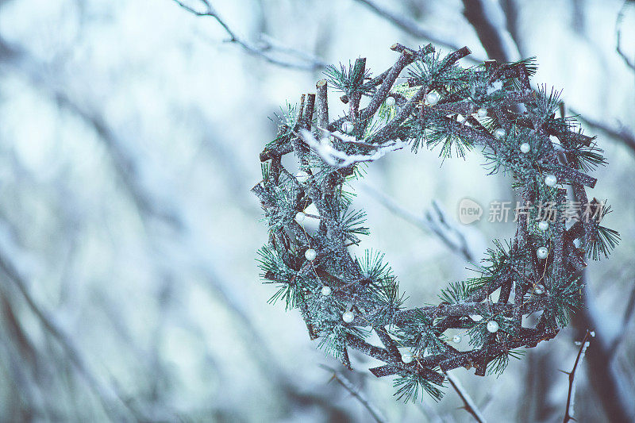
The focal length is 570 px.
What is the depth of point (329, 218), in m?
0.501
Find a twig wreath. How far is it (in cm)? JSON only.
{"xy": [456, 129], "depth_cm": 49.3}
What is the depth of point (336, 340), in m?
0.505
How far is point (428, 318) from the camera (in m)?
0.494
